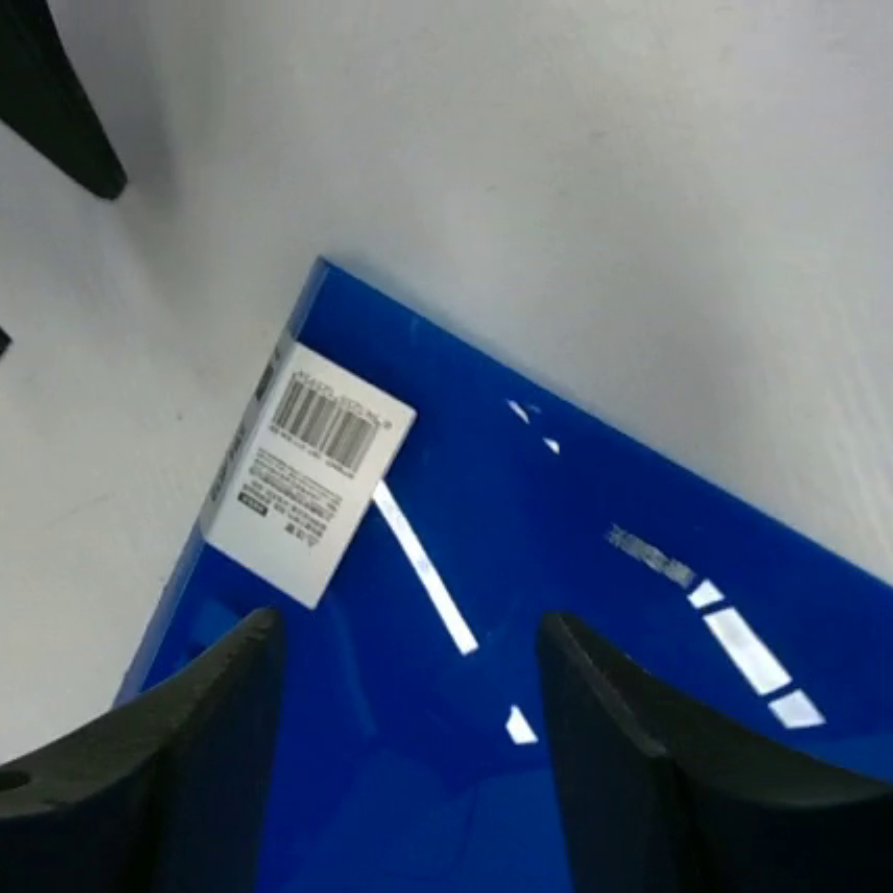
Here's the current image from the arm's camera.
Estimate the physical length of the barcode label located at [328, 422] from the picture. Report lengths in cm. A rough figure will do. about 3 cm
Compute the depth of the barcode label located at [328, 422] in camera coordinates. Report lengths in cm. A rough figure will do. about 25 cm
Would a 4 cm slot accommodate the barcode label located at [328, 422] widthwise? yes
